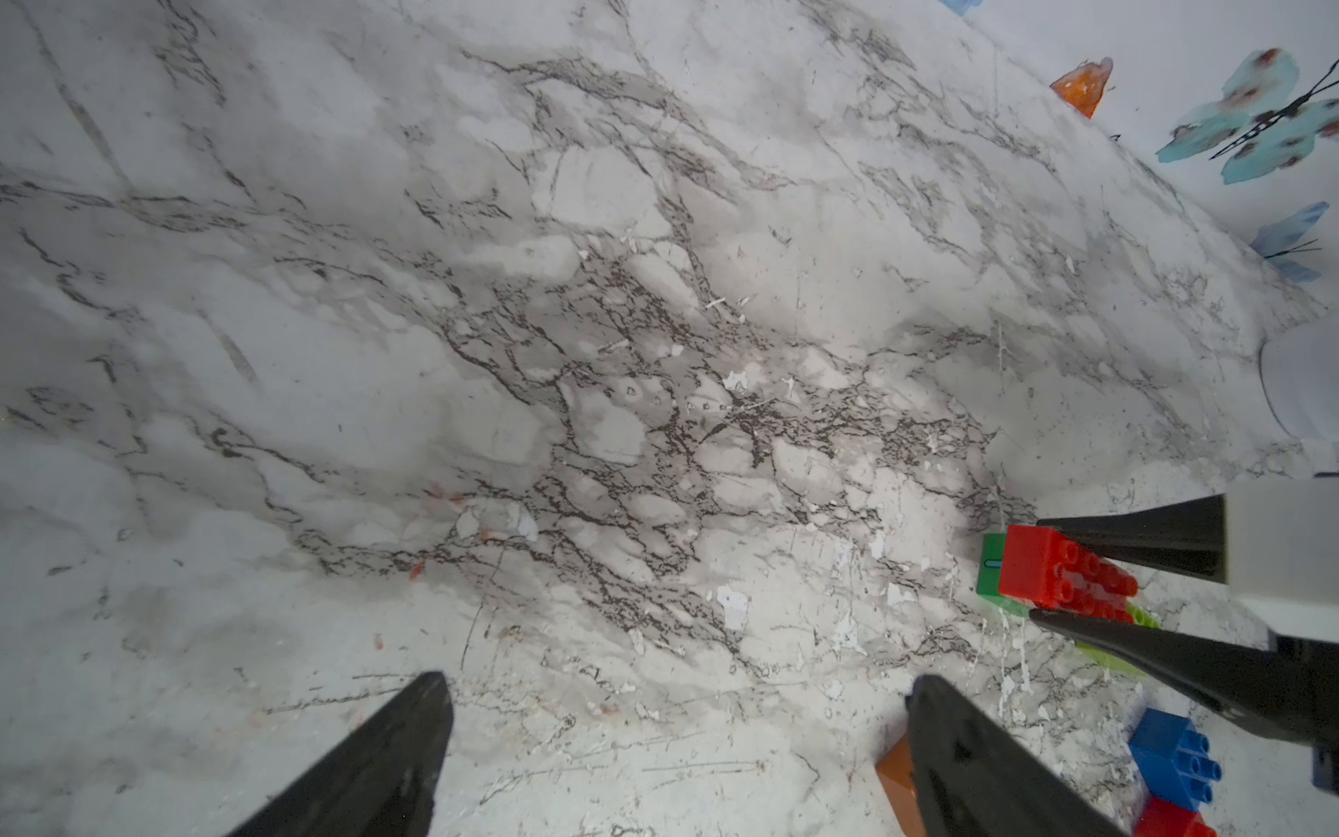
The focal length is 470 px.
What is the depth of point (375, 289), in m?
0.167
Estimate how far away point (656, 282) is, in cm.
20.9
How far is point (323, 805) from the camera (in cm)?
6.2
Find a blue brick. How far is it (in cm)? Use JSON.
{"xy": [1169, 751], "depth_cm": 25.4}
